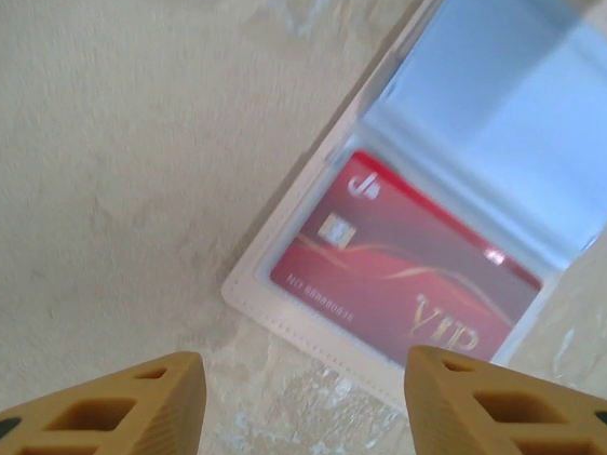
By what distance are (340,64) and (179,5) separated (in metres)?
0.056

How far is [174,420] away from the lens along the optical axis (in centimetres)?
7.6

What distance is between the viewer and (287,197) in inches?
5.78

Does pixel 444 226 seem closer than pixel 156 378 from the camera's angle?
No

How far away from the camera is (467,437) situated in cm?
6.3

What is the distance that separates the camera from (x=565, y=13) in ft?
0.464

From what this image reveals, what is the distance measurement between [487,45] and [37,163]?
15.5 cm

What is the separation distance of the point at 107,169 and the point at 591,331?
0.635ft

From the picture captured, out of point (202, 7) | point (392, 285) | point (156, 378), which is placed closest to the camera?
point (156, 378)

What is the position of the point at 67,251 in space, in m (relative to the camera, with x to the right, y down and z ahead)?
(-0.080, 0.008, 0.141)

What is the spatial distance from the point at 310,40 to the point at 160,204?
0.075 m

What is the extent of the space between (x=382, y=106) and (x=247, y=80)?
0.046 metres

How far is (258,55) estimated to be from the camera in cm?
13.7

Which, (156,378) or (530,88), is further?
(530,88)

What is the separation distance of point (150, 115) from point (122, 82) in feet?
0.044

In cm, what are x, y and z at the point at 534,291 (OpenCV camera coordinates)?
(8.5, 2.3, 15.5)

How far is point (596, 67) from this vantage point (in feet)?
0.478

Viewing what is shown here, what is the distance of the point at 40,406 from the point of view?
0.226 feet

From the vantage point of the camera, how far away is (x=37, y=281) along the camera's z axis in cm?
14.1

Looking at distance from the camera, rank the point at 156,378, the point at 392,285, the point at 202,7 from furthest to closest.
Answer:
the point at 392,285 > the point at 202,7 > the point at 156,378

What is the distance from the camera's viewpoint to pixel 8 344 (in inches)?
5.64

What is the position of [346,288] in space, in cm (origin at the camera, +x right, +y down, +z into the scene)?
(1.5, 2.2, 15.2)

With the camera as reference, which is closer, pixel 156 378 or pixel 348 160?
pixel 156 378
